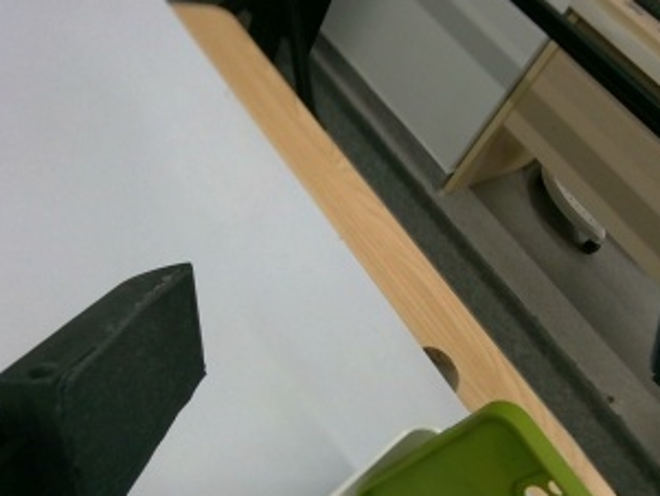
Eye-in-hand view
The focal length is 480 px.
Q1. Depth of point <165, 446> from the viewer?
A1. 29.3 centimeters.

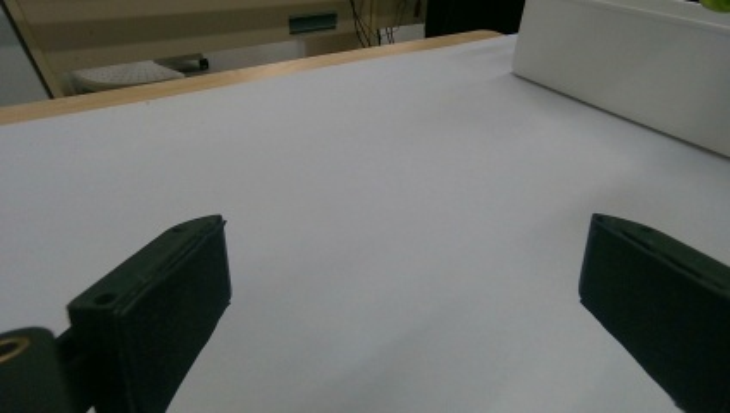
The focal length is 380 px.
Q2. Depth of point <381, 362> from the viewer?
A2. 16.5 centimeters.

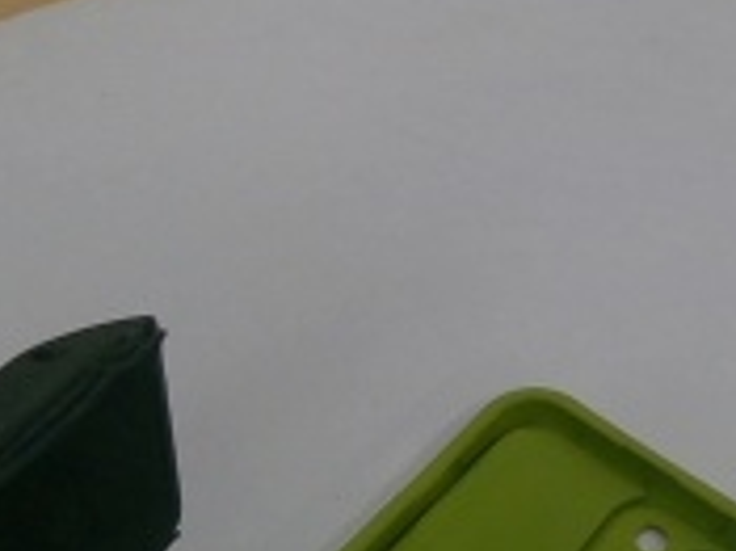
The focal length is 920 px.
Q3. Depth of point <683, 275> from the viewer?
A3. 25.0 centimeters.

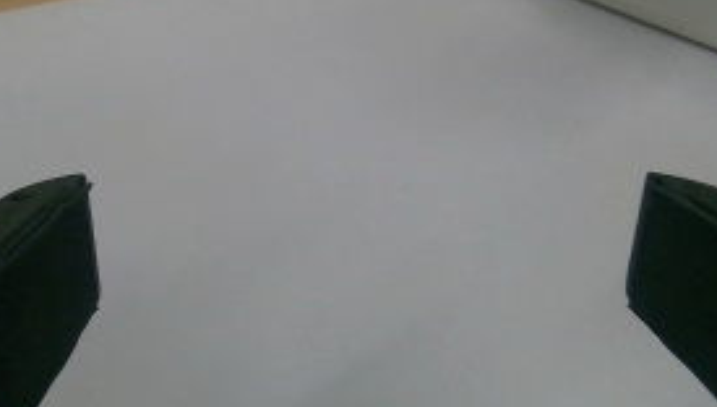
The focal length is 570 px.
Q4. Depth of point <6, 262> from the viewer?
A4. 6.5 centimeters.

